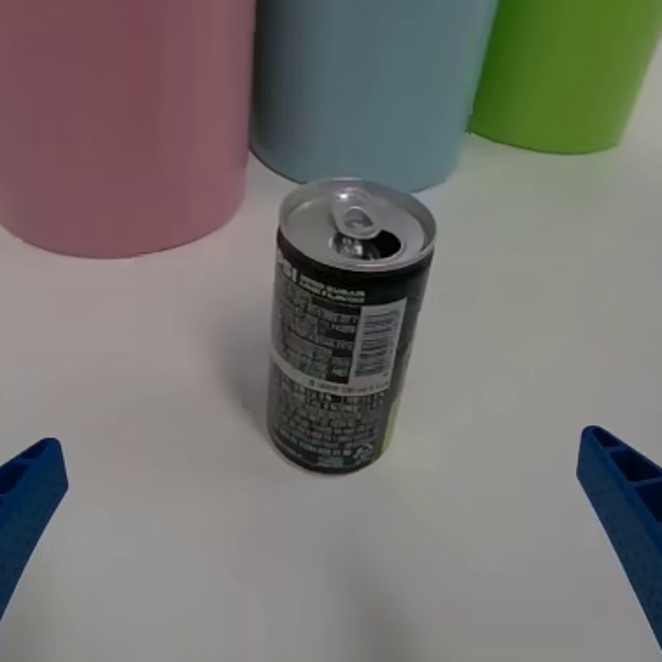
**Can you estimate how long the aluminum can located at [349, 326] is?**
0.112 m

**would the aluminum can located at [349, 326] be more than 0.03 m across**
yes

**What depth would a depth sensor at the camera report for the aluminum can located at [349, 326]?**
0.221 m

